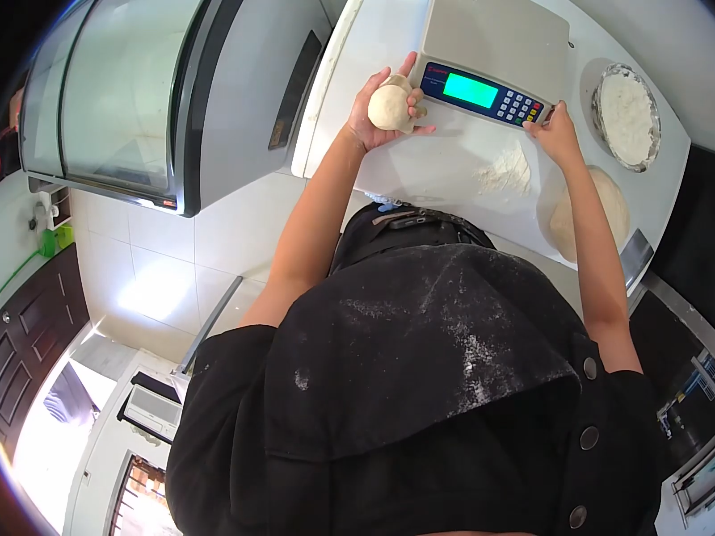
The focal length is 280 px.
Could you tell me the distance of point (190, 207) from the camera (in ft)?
1.675

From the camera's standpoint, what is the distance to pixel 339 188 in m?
0.337

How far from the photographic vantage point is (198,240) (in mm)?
1389

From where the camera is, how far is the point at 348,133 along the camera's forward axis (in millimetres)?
340

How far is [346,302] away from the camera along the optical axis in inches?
6.03

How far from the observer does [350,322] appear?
0.476 feet

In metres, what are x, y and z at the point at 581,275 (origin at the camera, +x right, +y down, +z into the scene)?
(0.291, 0.006, 0.272)

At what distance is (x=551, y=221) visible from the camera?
410mm

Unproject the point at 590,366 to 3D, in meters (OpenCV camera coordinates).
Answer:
(0.139, 0.058, 0.112)

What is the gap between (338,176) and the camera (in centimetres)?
33.3

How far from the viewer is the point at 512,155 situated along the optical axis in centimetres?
37.0

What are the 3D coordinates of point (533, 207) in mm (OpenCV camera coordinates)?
(311, -114, 408)

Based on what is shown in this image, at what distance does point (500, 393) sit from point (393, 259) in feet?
0.343
